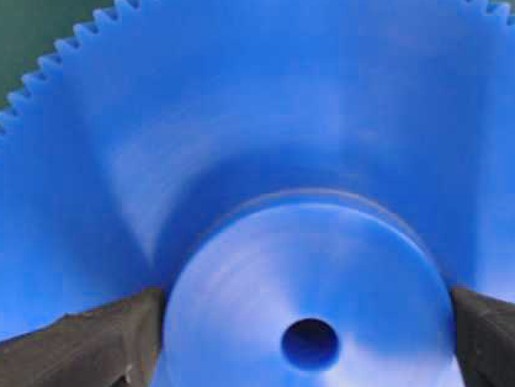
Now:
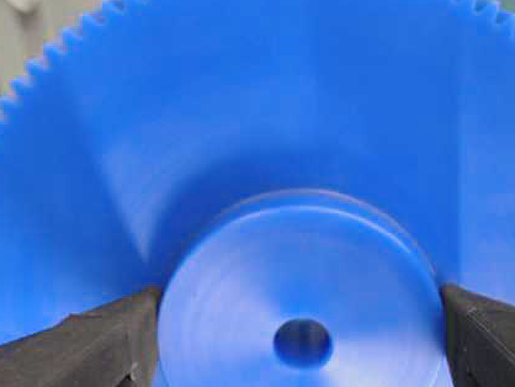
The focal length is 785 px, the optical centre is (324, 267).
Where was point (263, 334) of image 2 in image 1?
moved
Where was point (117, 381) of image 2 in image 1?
on the gripper
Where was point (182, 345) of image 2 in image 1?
moved
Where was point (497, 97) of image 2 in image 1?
out of view
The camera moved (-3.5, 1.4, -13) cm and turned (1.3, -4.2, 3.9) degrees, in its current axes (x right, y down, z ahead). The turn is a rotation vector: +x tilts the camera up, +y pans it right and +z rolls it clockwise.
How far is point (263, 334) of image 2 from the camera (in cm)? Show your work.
In image 1: it moved, so can't triangulate
Estimated depth ≈ 16.1 cm
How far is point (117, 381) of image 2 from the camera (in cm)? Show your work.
In image 1: it moves with the camera, so can't triangulate
Estimated depth ≈ 13.5 cm
